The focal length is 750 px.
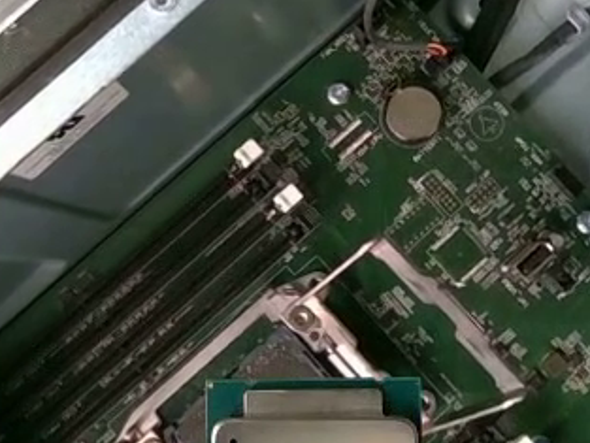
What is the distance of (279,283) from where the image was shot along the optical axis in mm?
268

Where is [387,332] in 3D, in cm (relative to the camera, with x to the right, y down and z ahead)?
(3.3, 4.0, 26.8)

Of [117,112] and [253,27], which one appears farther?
[253,27]

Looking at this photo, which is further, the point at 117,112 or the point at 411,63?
the point at 411,63

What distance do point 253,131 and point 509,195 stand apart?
96 millimetres

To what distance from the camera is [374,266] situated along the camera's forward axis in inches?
10.62

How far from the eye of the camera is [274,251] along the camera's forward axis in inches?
10.51

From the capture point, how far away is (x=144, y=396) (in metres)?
0.27

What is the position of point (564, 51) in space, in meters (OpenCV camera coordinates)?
(0.104, -0.066, 0.289)

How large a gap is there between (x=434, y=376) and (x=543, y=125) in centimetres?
10.4

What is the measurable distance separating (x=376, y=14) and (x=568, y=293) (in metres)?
0.12

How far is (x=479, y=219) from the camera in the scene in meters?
0.27

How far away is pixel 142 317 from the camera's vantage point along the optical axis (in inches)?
10.53

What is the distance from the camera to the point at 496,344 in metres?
0.27

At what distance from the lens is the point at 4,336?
10.55 inches

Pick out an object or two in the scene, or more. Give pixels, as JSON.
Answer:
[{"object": "cpu cover", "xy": [455, 315]}]

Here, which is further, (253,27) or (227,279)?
(227,279)

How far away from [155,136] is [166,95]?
0.03m
